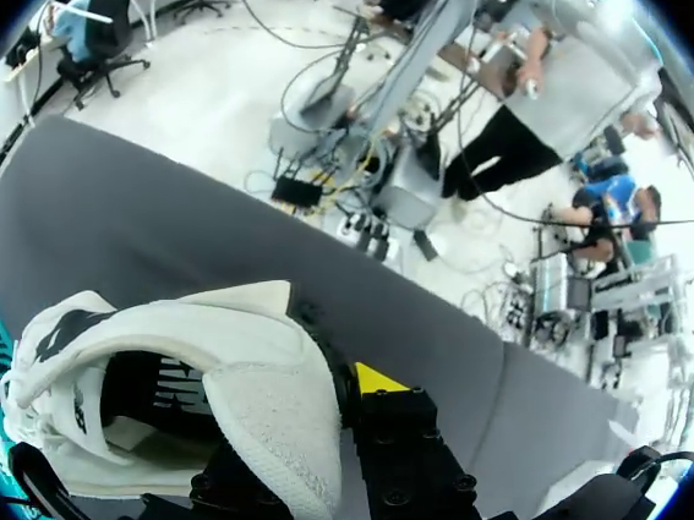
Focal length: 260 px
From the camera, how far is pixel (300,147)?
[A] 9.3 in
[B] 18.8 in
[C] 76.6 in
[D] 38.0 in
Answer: D
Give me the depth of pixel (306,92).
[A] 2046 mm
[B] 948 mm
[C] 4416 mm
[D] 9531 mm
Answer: B
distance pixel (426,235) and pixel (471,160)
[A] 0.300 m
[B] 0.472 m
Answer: B
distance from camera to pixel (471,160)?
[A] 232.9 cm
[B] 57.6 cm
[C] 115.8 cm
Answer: C
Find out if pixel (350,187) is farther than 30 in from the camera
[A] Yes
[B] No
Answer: A
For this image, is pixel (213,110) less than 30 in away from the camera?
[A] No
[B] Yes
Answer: A
